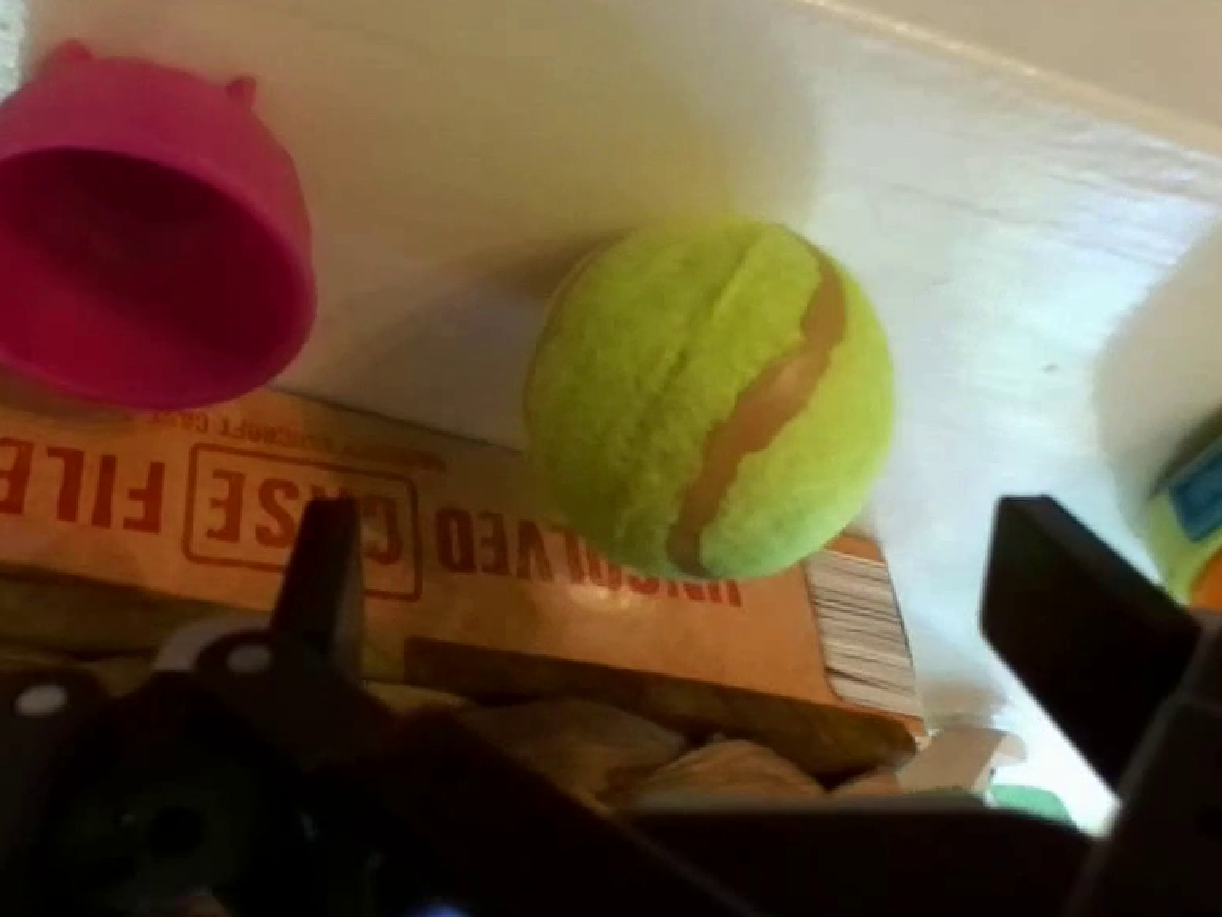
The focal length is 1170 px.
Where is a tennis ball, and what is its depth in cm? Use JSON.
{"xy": [713, 368], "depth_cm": 17.7}
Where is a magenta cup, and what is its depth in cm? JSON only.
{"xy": [112, 217], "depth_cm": 20.6}
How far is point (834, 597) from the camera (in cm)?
27.7
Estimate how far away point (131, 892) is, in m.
0.11
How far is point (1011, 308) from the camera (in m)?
0.23
